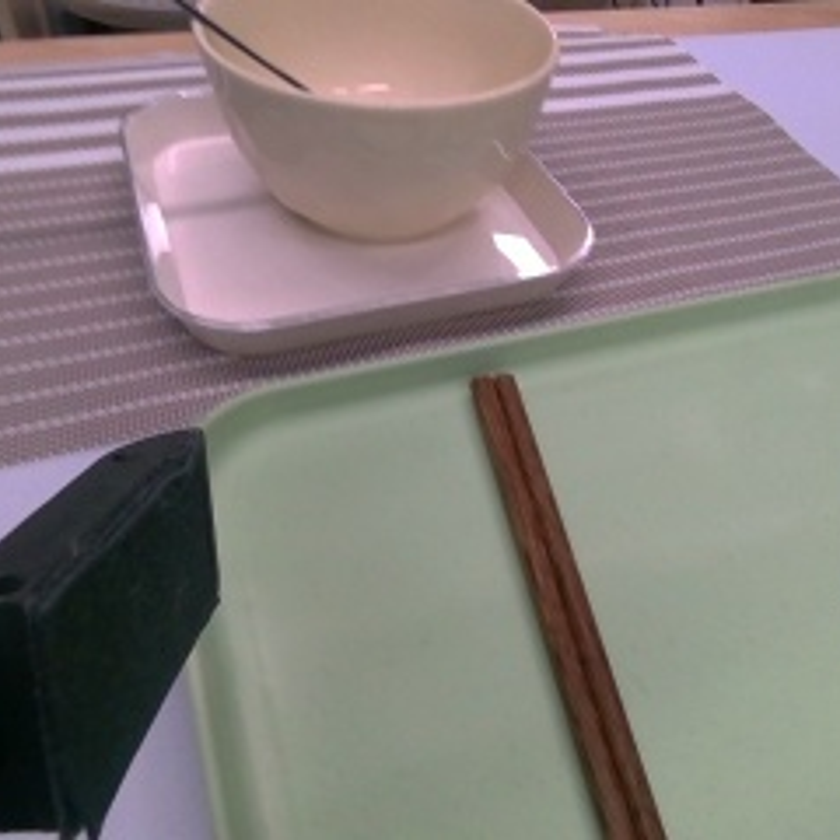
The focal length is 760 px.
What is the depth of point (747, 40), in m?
0.455
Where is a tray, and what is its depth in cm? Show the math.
Pixel: (274, 288)
Endpoints: (139, 209), (556, 286)
Size in pixels = √((556 - 139)² + (286 - 209)²) = 424 px
Actual size ≈ 15.5 cm
Distance from the camera = focal length · actual size / size in pixels = 760 · 15.5 / 424 = 27.8 cm
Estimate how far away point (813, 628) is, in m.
0.190
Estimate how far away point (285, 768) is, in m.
0.158
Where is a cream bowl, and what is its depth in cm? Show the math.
Pixel: (383, 148)
Endpoints: (225, 120), (533, 120)
Size in pixels = 533 - 225 = 308 px
Actual size ≈ 9.8 cm
Distance from the camera = focal length · actual size / size in pixels = 760 · 9.8 / 308 = 24.2 cm
